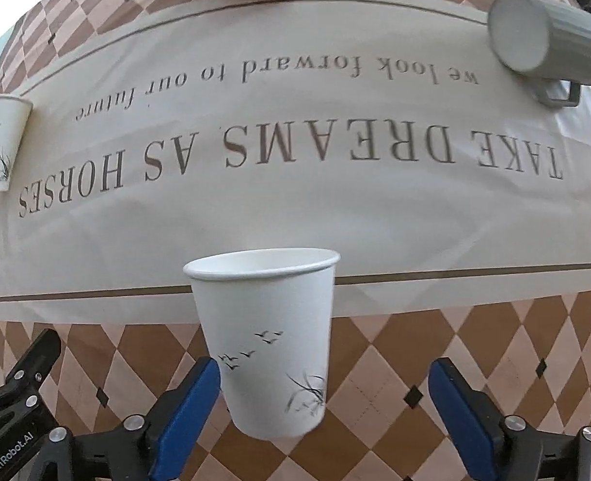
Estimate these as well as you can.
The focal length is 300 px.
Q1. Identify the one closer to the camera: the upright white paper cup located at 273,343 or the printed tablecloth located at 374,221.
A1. upright white paper cup

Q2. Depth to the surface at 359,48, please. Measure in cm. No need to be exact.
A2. 18

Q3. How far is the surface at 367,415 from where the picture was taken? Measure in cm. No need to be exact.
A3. 17

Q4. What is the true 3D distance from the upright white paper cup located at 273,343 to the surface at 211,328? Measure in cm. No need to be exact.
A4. 3

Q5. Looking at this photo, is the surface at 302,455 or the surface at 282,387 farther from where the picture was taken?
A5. surface at 302,455

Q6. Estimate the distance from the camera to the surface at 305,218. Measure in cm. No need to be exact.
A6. 18

